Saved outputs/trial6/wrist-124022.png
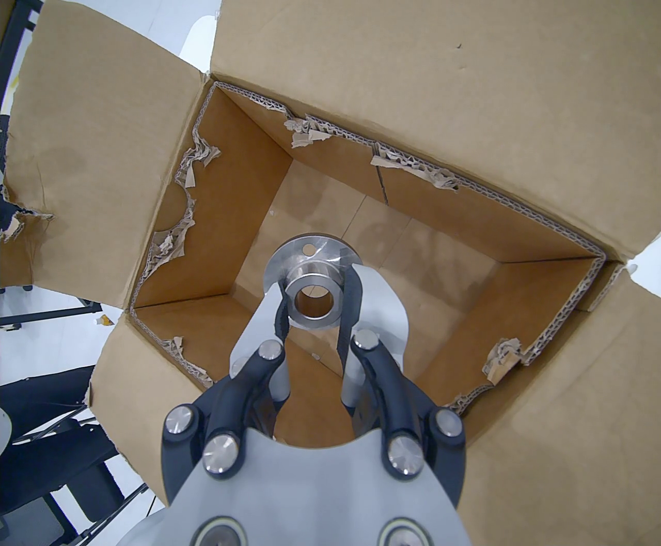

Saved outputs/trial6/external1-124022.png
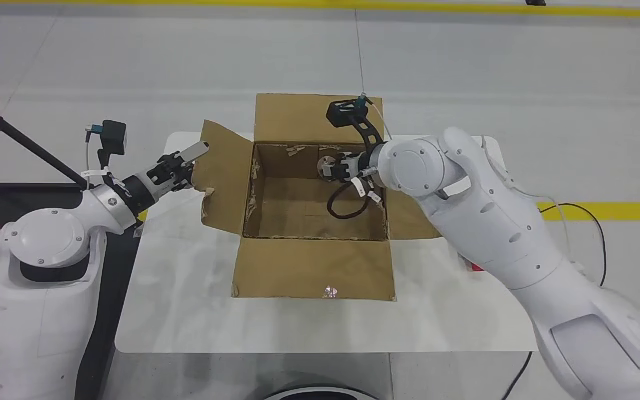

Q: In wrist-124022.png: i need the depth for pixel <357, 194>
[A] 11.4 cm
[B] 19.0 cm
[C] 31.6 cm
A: C
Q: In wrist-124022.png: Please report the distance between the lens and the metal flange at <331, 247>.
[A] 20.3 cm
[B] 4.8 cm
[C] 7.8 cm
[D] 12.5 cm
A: D
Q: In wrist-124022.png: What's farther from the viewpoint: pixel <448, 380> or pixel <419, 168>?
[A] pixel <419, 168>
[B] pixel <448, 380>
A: B
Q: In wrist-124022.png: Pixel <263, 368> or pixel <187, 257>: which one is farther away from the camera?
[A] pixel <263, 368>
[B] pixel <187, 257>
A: B
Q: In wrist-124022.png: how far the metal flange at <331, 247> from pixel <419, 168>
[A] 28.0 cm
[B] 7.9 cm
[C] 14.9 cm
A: B
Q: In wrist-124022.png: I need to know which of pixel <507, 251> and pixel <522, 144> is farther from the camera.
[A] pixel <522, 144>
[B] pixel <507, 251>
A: B
